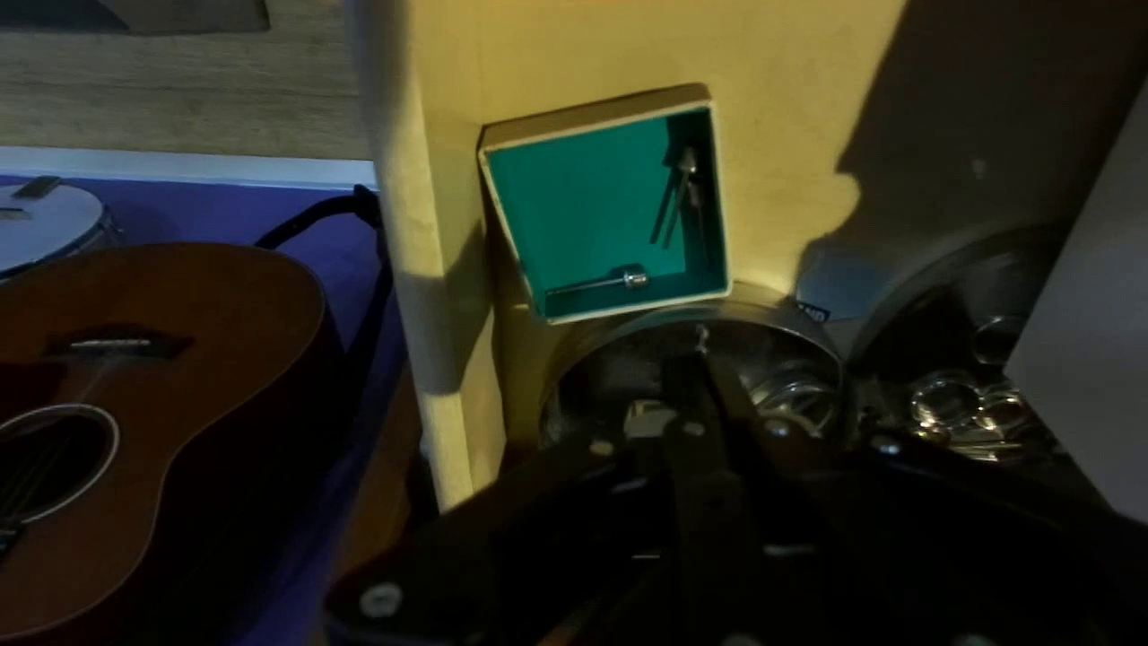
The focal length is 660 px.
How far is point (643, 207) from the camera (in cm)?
21.9
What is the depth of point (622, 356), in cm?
26.6
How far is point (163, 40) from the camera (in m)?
1.172
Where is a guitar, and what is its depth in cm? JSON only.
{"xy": [173, 353], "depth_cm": 61.5}
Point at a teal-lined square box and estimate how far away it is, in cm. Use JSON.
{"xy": [592, 164], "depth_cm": 20.6}
